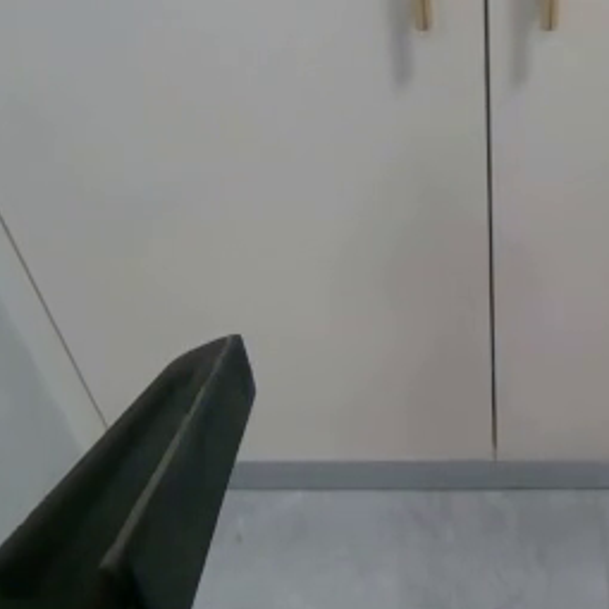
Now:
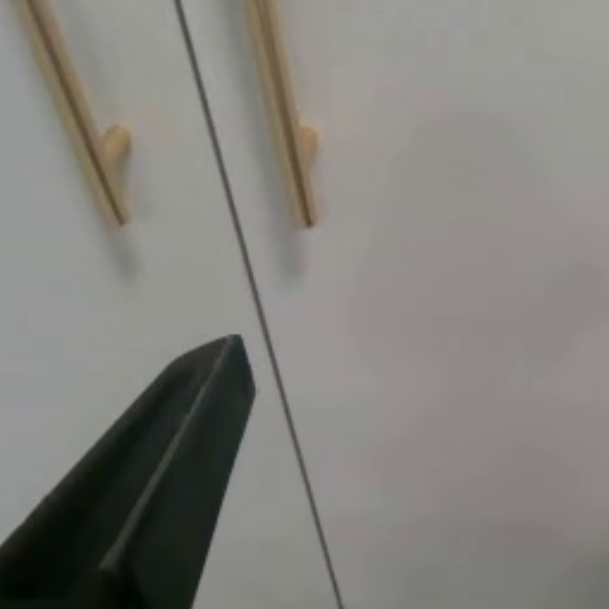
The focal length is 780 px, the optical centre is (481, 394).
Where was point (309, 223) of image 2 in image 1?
[559, 30]
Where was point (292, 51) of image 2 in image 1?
out of view
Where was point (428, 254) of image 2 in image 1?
out of view
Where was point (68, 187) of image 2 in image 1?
[406, 3]
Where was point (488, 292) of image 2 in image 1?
out of view
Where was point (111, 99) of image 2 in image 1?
out of view
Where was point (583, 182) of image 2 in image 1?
out of view
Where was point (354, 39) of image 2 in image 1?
out of view
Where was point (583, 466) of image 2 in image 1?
out of view
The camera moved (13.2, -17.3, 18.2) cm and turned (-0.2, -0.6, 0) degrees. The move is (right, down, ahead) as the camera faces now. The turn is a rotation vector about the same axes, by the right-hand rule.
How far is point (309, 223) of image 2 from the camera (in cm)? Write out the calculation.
Same point in image 1: (559, 30)
Lens distortion: small
Without the rotation = (559, 30) rotated by (0.2, 0.6, 0) degrees = (567, 26)
Parallax in x = 567 - 309 = 258 px
Pixels from centre = 567 - 481 = 86 px
Depth = (focal length * move right - pixels from centre * move ahead) / parallax = (780 * 13.2 - 86 * 18.2) / 258 = (10296 - 1565.2) / 258 = 8730.8 / 258 = 33.8 cm
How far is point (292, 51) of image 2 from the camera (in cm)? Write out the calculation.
Same point in image 1: out of view, so can't triangulate
Depth by eye ≈ 28.7 cm
